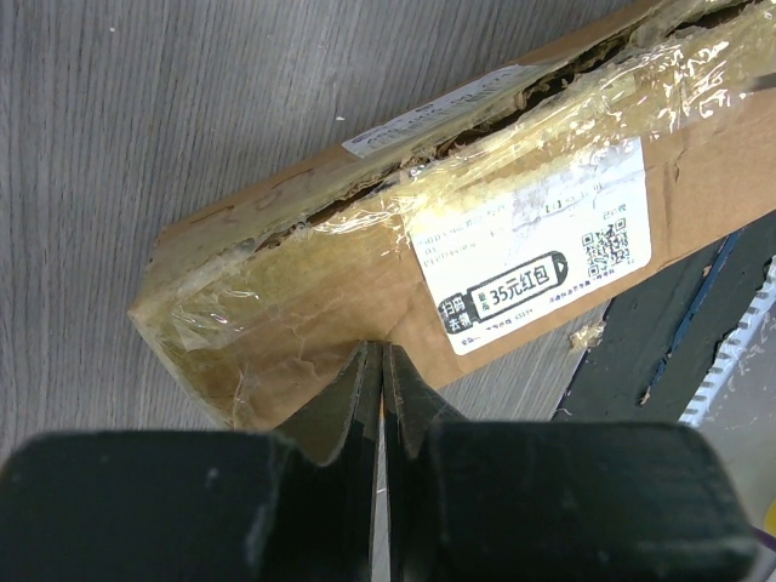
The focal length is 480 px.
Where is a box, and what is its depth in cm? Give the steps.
Location: (451, 233)
Endpoints: (170, 369), (752, 93)
Apparent size = sqrt((752 - 170)^2 + (369 - 93)^2) = 644 px
Real size ≈ 18.6 cm
Distance = focal length * real size / apparent size = 480 * 18.6 / 644 = 13.9 cm
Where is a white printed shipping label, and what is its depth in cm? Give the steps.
Location: (513, 260)
Endpoints: (430, 292), (646, 207)
Apparent size = sqrt((646 - 430)^2 + (292 - 207)^2) = 232 px
Real size ≈ 7.5 cm
Distance = focal length * real size / apparent size = 480 * 7.5 / 232 = 15.5 cm
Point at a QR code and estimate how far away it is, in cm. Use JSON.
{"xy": [604, 245], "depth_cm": 15.3}
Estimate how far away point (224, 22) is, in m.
0.158
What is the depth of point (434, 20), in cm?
17.7
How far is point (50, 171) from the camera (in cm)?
16.0
